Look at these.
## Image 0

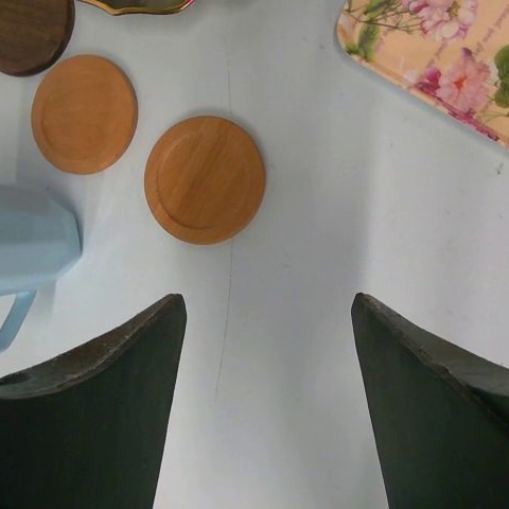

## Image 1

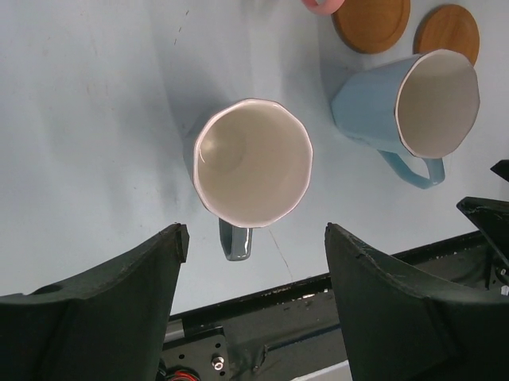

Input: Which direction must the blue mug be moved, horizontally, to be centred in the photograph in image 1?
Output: left
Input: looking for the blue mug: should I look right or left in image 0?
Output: left
